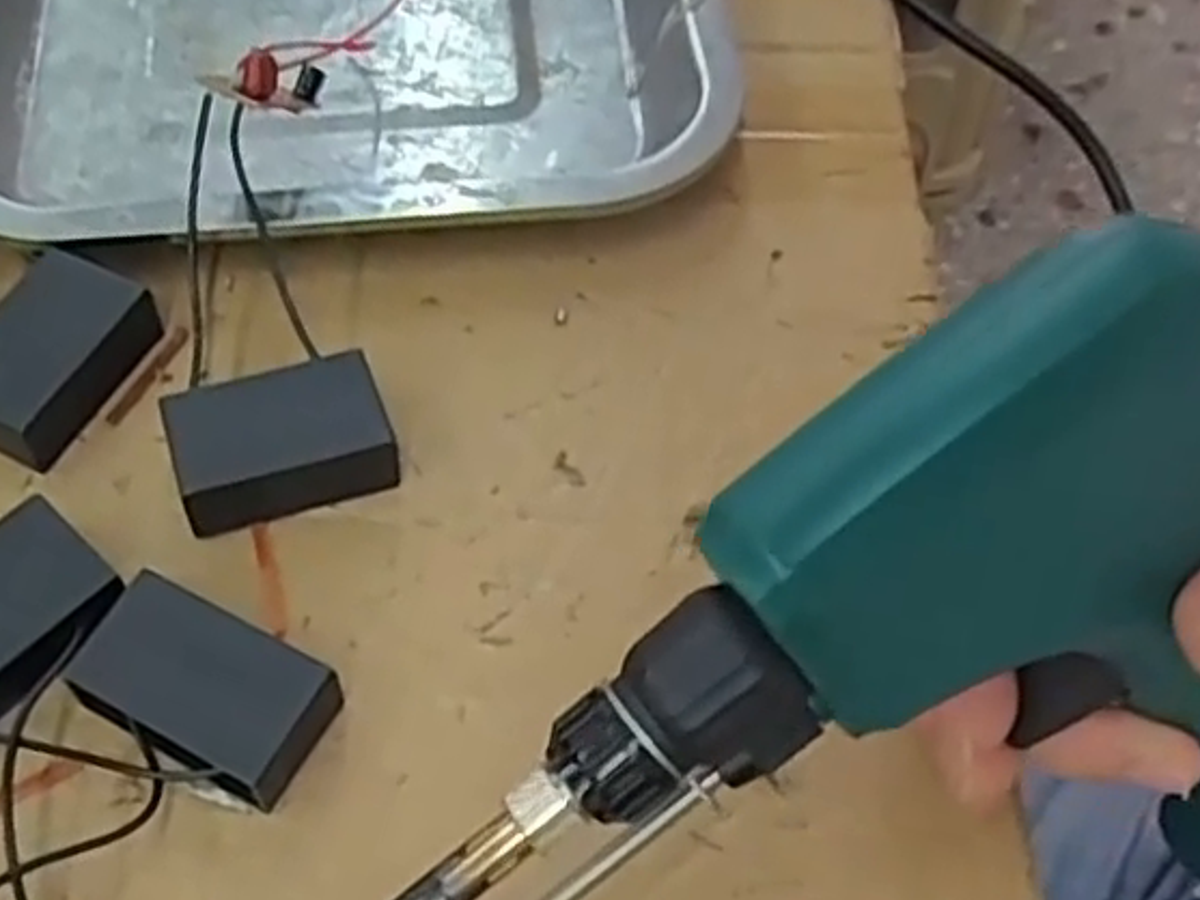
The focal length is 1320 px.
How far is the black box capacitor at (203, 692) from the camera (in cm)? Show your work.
Opposite edges: (95, 627), (313, 751)
True span ≈ 5.1 cm
Apparent span = √((313 - 95)² + (751 - 627)²) = 251 px
Depth = focal length · true span / apparent span = 1320 · 5.1 / 251 = 26.8 cm
